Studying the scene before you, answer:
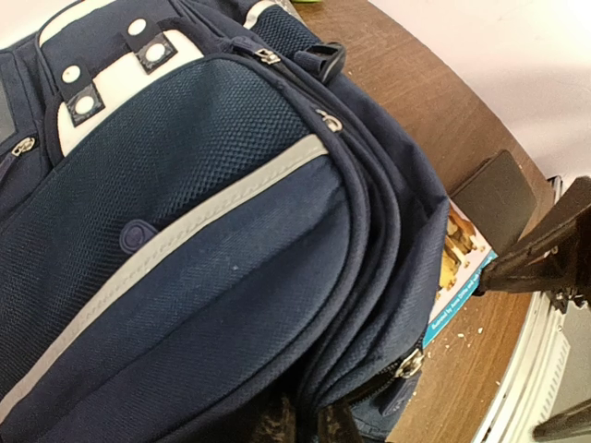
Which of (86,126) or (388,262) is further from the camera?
(86,126)

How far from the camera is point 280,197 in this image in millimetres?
97

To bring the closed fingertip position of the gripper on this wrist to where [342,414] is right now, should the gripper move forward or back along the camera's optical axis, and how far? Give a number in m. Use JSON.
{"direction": "back", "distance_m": 0.023}

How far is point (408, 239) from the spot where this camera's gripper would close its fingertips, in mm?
60

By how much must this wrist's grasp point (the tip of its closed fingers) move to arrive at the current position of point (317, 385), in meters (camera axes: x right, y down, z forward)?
(0.003, -0.011, -0.017)

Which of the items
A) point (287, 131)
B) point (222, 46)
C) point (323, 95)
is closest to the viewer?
point (287, 131)

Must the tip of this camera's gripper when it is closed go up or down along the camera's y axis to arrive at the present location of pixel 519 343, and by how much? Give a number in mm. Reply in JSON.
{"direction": "down", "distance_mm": 86}

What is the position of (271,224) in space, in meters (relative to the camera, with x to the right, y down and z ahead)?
(-0.010, -0.002, 0.095)

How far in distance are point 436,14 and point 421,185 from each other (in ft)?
1.934

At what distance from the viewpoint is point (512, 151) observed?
0.446m

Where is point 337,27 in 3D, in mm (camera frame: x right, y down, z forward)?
(52, -311, 404)

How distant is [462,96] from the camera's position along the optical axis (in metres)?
0.449

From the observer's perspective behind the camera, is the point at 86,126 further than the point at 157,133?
Yes

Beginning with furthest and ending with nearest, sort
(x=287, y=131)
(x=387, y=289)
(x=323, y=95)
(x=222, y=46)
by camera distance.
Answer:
(x=222, y=46), (x=323, y=95), (x=287, y=131), (x=387, y=289)

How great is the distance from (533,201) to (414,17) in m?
0.435

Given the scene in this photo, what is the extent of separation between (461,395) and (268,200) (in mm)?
287

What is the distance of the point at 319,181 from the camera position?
98 mm

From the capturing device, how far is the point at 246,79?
0.122 metres

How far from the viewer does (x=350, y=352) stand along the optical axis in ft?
0.256

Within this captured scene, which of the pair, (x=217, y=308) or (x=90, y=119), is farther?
(x=90, y=119)

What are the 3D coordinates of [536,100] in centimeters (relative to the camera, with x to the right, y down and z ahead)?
(44.3, -24.8, 44.1)

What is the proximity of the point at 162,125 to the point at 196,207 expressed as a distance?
5.2 centimetres

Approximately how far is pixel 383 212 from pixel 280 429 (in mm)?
71

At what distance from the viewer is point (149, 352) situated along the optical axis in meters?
0.088

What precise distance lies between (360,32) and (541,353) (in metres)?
0.538

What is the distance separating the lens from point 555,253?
13.5cm

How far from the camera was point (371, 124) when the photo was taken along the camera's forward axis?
0.470ft
